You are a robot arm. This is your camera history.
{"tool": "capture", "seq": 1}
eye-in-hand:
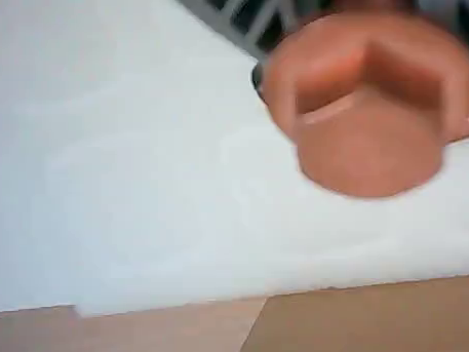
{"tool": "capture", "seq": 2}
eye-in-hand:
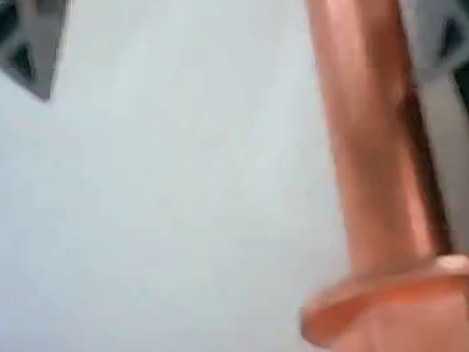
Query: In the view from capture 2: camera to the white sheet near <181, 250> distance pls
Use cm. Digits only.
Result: 13.4
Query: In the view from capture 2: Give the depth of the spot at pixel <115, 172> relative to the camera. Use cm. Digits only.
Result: 12.7
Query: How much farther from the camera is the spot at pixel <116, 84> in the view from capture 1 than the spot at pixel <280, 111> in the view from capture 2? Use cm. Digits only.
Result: 14.8
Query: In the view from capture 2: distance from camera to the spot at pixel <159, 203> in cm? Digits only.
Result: 12.9
